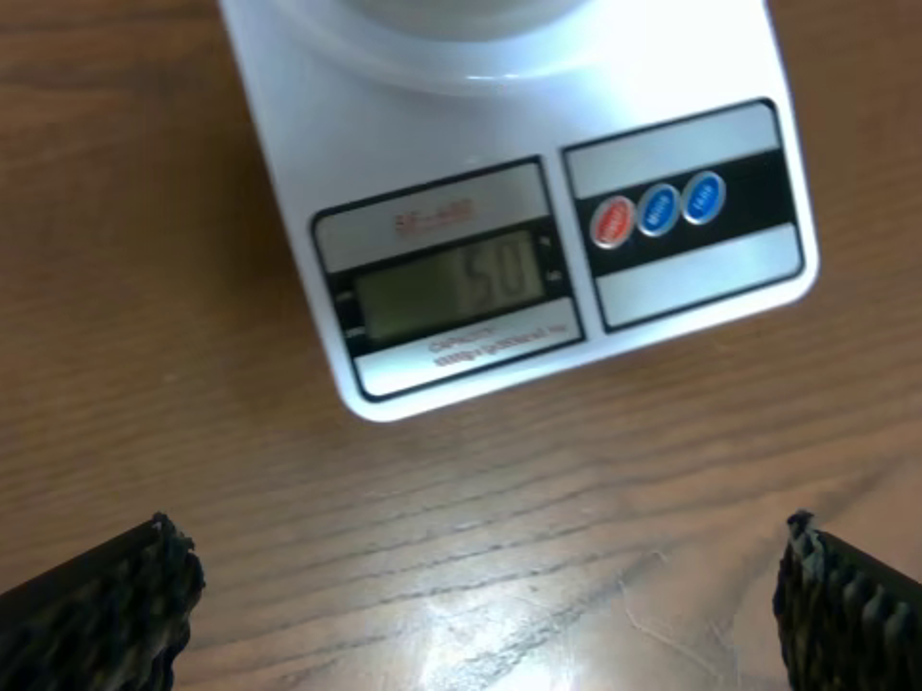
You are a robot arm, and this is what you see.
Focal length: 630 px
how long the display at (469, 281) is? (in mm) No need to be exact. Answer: 51 millimetres or so.
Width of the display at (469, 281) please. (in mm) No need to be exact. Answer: Around 19 millimetres, I'd say.
